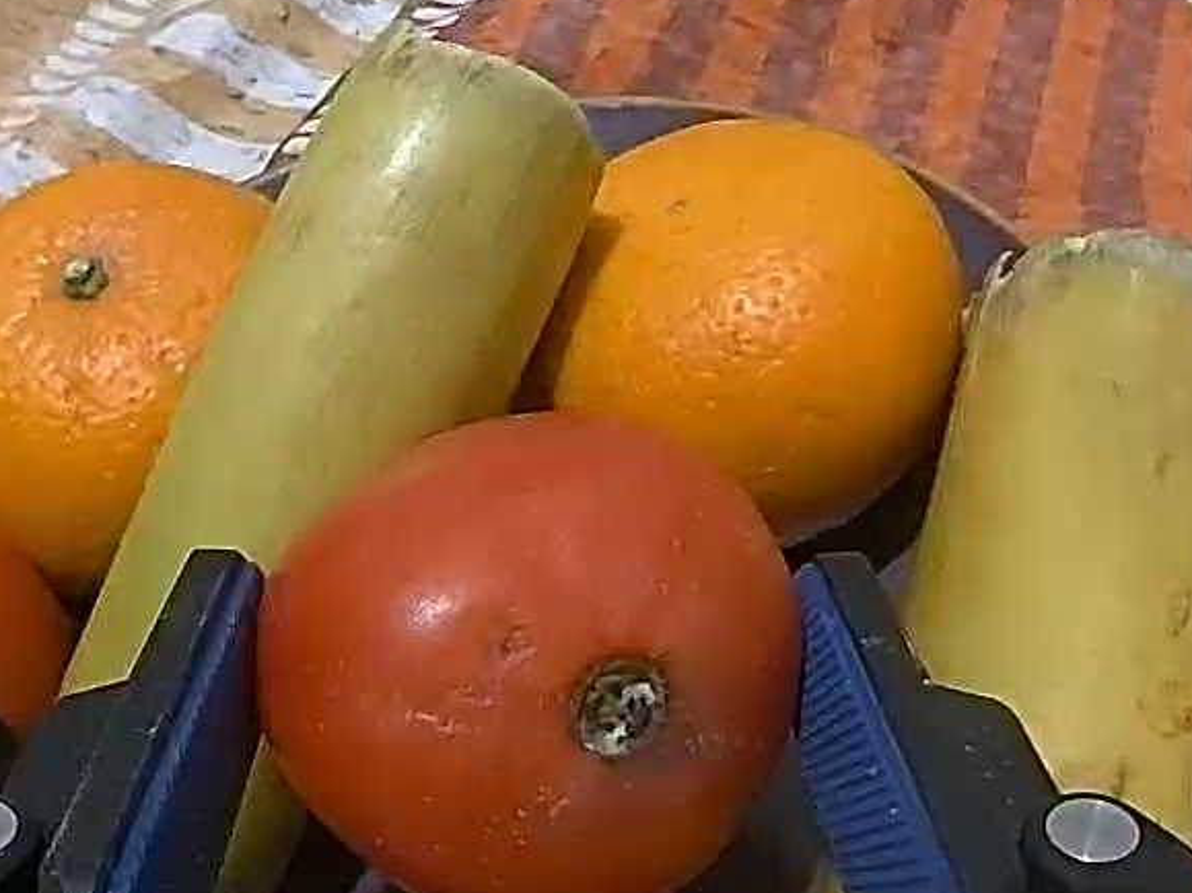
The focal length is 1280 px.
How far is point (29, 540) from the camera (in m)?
0.161
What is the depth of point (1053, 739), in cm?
10.1
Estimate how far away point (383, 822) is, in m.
0.099
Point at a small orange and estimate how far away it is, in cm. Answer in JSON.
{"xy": [66, 322], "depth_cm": 16.3}
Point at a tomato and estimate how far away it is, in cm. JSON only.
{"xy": [526, 665], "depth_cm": 9.7}
